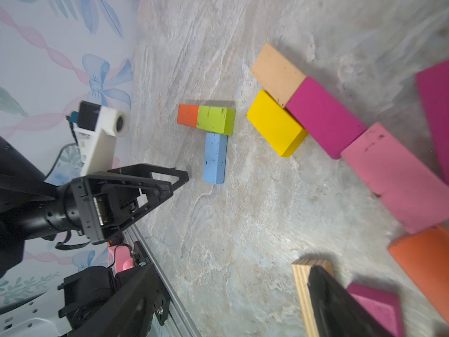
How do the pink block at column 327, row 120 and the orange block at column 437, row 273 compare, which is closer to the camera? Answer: The orange block, by the look of it.
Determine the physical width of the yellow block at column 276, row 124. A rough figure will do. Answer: I'd estimate 3 centimetres.
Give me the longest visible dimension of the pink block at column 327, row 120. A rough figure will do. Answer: Around 6 centimetres, longest side.
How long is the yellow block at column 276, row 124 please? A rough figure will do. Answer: Approximately 6 centimetres.
